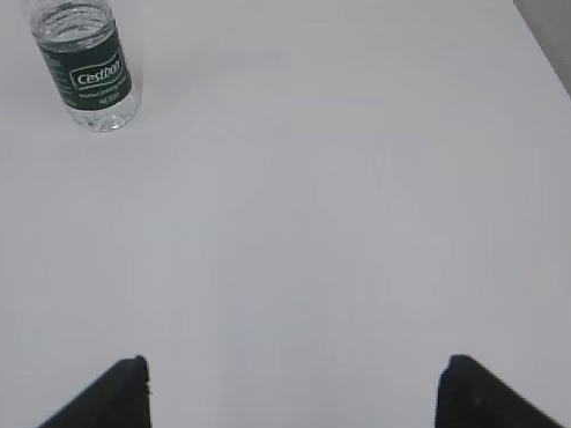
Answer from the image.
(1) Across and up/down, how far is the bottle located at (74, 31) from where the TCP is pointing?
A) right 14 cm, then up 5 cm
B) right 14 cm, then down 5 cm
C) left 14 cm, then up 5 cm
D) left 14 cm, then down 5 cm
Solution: C
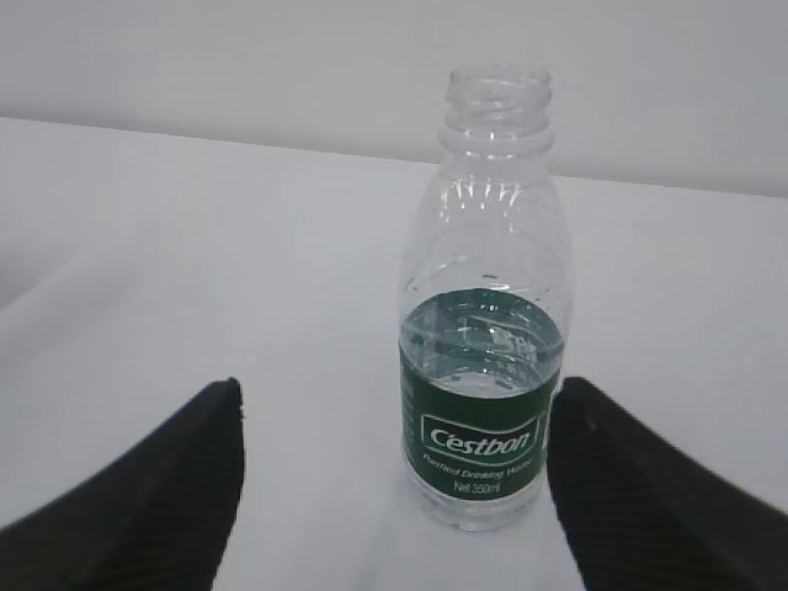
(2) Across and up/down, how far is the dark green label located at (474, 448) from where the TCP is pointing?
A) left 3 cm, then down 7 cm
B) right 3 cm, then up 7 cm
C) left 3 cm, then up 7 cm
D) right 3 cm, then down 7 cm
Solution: D
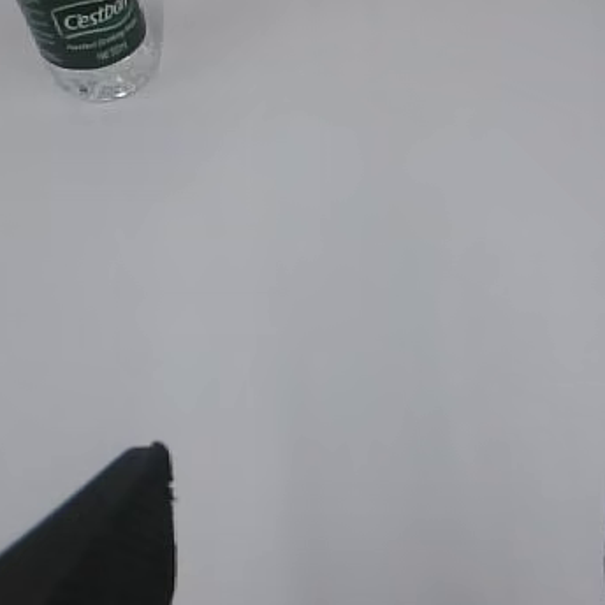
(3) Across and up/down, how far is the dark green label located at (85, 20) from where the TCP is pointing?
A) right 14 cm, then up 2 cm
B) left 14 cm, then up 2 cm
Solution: B
